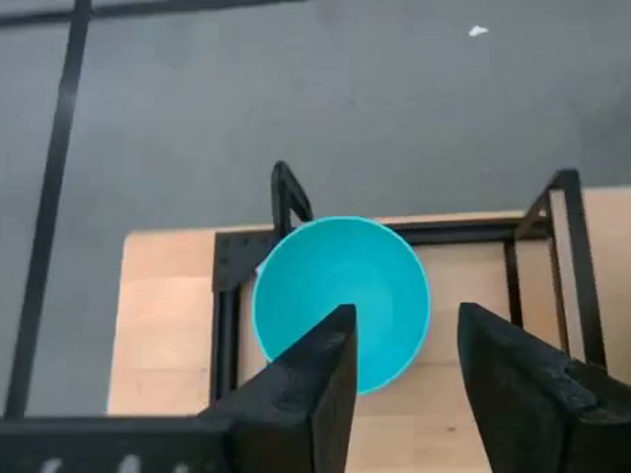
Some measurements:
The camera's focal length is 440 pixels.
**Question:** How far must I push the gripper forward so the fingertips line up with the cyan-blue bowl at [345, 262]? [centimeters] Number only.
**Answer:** 29.0

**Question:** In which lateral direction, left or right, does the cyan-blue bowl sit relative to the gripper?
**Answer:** left

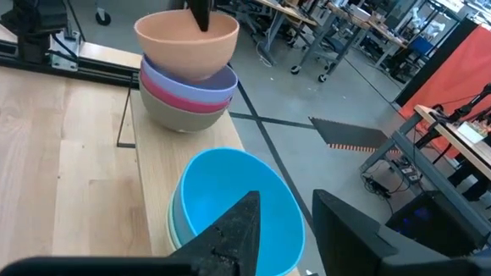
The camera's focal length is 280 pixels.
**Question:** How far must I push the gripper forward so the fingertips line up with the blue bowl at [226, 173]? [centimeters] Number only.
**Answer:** 20.6

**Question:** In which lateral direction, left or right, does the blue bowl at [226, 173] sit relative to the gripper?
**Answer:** left

